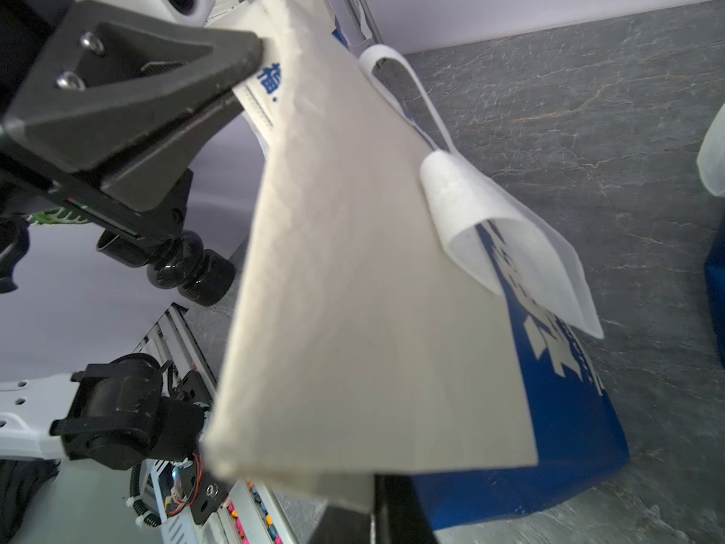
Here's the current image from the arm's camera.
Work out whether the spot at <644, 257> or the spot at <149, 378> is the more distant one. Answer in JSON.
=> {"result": "spot at <149, 378>"}
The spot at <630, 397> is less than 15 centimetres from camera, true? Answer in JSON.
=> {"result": false}
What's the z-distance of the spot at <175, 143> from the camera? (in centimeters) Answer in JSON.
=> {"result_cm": 11.6}
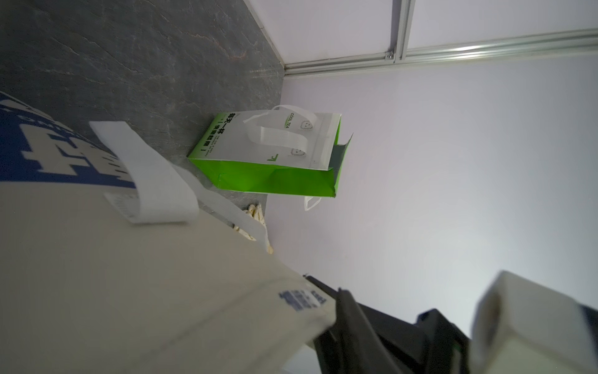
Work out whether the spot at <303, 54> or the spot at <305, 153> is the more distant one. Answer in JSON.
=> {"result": "spot at <303, 54>"}
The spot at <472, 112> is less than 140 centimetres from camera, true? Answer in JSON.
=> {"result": true}
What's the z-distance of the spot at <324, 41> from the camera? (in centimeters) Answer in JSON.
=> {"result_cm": 65.9}
